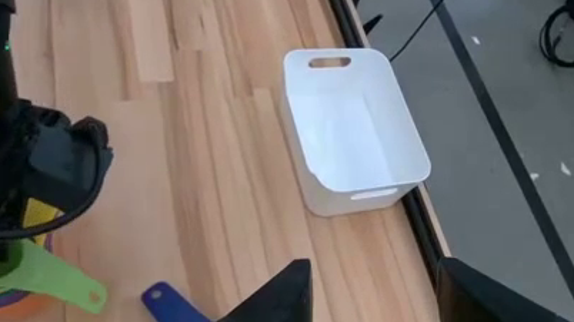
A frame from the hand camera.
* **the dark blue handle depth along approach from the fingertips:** 274 mm
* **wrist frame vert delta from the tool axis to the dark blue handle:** 212 mm down
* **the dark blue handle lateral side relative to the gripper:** Left
